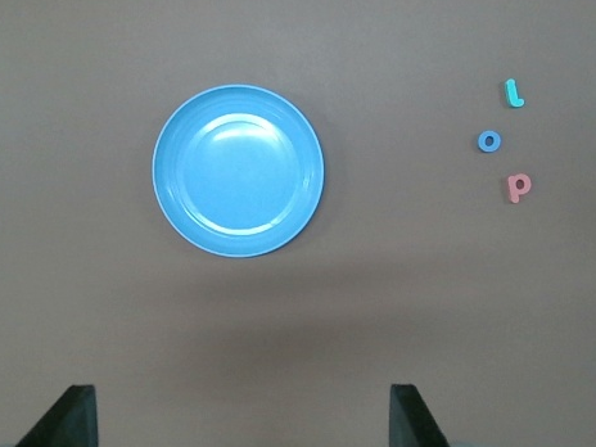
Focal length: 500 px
<question>Depth of the spot at pixel column 343, row 31 from the viewer?</question>
<answer>It's 56.4 cm away.</answer>
<question>Depth of the spot at pixel column 82, row 19 from the viewer?</question>
<answer>It's 56.4 cm away.</answer>
<question>Depth of the spot at pixel column 109, row 355 from the viewer?</question>
<answer>It's 62.0 cm away.</answer>
<question>Depth of the spot at pixel column 574, row 59 from the viewer?</question>
<answer>It's 56.6 cm away.</answer>
<question>Depth of the spot at pixel column 595, row 341 from the viewer?</question>
<answer>It's 61.1 cm away.</answer>
<question>Depth of the spot at pixel column 126, row 409 from the viewer?</question>
<answer>It's 62.9 cm away.</answer>
<question>The spot at pixel column 515, row 220 is how far from the camera?</question>
<answer>About 59.2 cm from the camera.</answer>
<question>Next, the distance between the spot at pixel column 574, row 59 and the spot at pixel column 595, row 341.</question>
<answer>approx 33.1 cm</answer>
